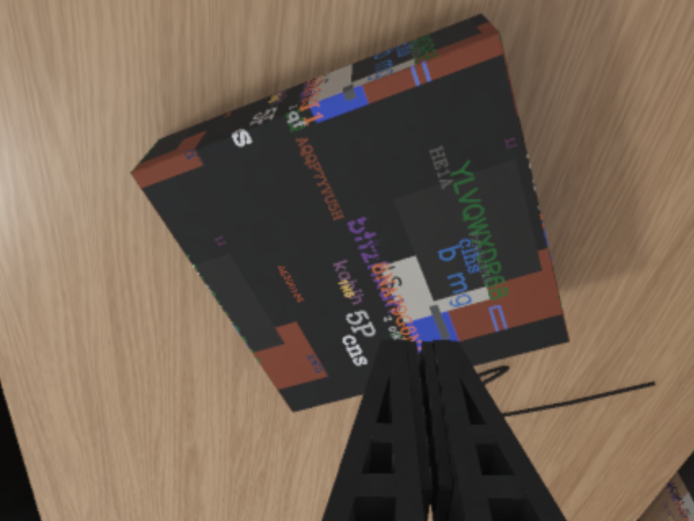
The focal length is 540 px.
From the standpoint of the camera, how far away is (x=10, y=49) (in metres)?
0.29

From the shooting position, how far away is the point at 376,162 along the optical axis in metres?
0.27

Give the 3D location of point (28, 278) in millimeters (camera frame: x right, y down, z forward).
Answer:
(-217, 11, 375)

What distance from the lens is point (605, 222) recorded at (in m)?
0.34

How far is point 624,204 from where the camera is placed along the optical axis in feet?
1.07

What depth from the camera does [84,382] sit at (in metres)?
0.43

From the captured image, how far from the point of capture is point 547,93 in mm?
289

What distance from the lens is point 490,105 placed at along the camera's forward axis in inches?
9.73

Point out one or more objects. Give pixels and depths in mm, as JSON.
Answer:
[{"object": "box", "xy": [368, 214], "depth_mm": 283}]

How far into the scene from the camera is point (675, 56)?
0.28m

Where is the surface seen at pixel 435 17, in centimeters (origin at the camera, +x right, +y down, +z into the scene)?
(4.6, -12.5, 26.9)

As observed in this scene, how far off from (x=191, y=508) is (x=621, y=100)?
0.51 metres
